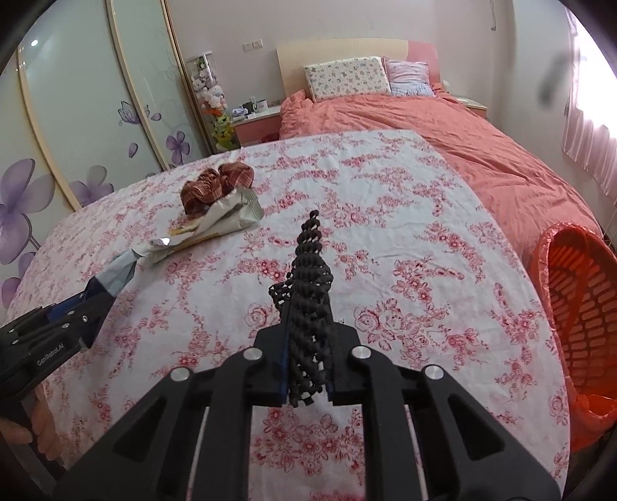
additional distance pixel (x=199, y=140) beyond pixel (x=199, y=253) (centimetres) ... 173
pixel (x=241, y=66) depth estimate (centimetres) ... 160
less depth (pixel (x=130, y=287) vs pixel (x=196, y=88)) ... pixel (x=130, y=287)
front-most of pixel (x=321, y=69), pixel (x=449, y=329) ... pixel (x=449, y=329)
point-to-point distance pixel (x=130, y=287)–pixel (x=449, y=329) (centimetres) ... 31
